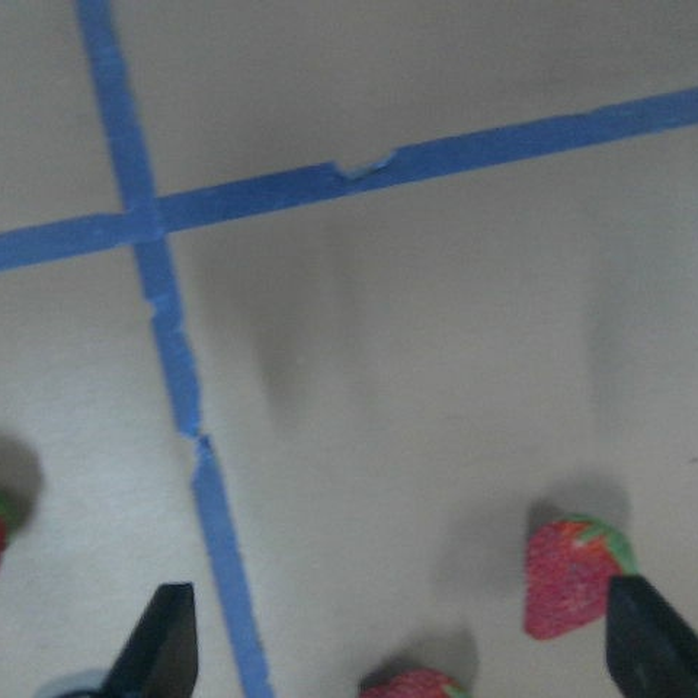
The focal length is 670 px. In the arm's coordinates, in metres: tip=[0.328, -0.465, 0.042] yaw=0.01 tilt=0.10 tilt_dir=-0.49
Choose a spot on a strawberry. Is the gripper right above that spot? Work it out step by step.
Strawberry: at (578, 551)
Where the gripper would land: (373, 517)
Offset right in the image ≈ 0.058 m
Offset up in the image ≈ -0.006 m
Image right, in the arm's axes = (cos(yaw), sin(yaw)) = (cos(0.01), sin(0.01)) = (1.000, 0.010)
Image up, in the arm's axes = (-sin(yaw), cos(yaw)) = (-0.010, 1.000)
Move = offset right × image right + offset up × image up = 0.058 × (1.000, 0.010) + (-0.006) × (-0.010, 1.000) = (0.058, -0.005) m
Target = tip + move = (0.328, -0.465) + (0.058, -0.005) = (0.386, -0.470) m
Length of the move = √(0.058² + (-0.005)²) = 0.058 m
Lined up (within 0.02 m)? 0.058 ≥ 0.02, so no
